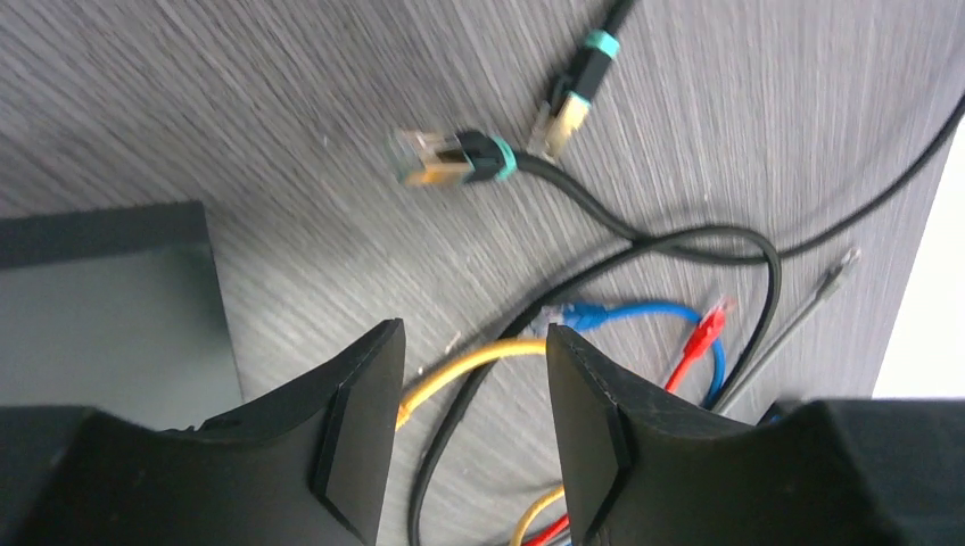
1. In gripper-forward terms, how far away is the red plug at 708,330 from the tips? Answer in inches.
3
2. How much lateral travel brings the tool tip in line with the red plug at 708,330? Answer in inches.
right by 5
